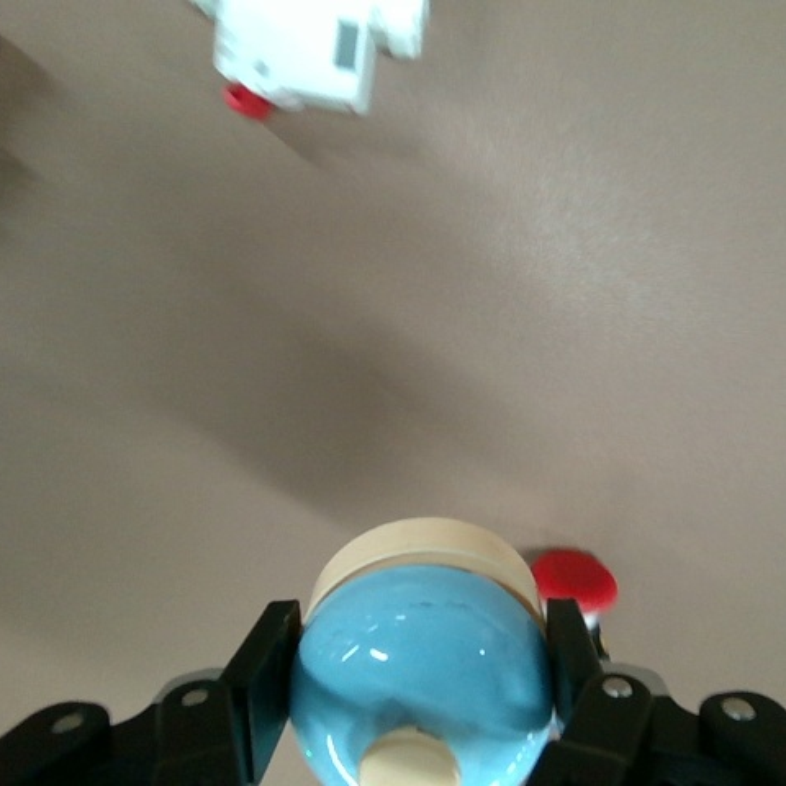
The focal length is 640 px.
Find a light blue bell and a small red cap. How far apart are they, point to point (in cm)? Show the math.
Light blue bell: at (421, 678), depth ≈ 12.2 cm
Small red cap: at (575, 577), depth ≈ 27.0 cm
Difference in the image plane ≈ 6.0 cm
Depth difference = 27.0 - 12.2 = 14.8 cm
Distance = √(difference in the image plane² + depth difference²) = √(6.0² + 14.8²) = 16.0 cm
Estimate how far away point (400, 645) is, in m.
0.124
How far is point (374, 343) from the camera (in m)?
0.252
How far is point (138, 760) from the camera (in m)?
0.103
